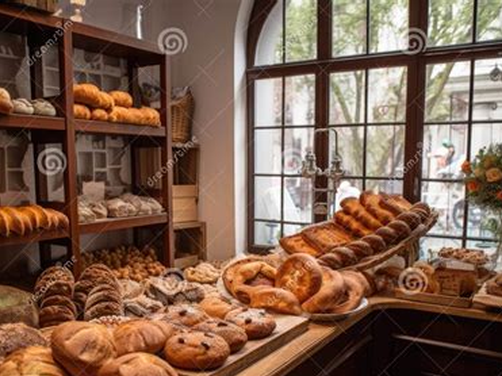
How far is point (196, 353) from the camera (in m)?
1.443
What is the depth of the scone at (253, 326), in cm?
170.9
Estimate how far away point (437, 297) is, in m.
2.289
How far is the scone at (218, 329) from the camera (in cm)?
157.8
